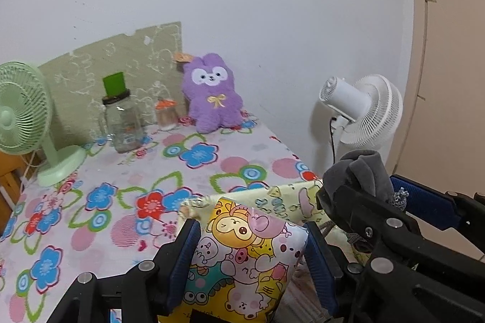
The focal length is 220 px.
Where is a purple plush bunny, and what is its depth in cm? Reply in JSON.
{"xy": [210, 93], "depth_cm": 49.7}
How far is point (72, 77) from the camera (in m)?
0.422
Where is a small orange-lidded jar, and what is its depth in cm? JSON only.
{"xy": [166, 116], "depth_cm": 52.8}
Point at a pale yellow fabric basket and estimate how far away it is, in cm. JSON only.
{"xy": [282, 199], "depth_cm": 21.1}
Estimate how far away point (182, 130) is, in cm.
54.4
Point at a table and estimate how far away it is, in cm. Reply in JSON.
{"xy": [132, 175], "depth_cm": 39.7}
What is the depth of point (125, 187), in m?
0.369
